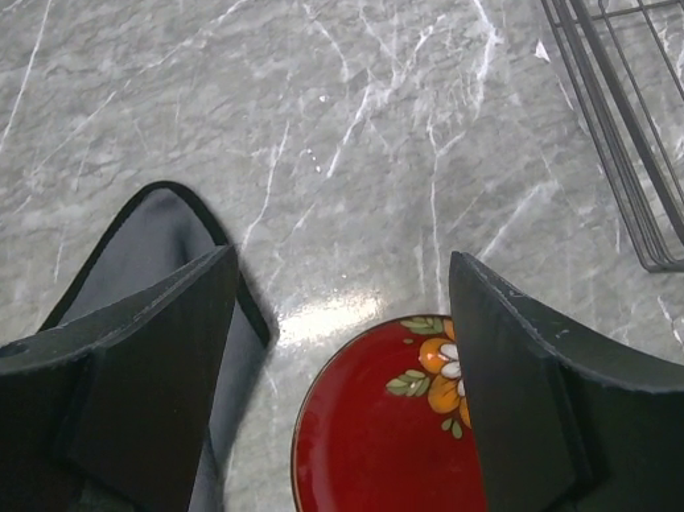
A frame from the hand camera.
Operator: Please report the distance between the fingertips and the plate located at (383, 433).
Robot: 19.5 centimetres.
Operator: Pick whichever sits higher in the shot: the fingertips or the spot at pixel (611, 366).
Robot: The fingertips.
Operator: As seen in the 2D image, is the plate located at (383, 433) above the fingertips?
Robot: No.
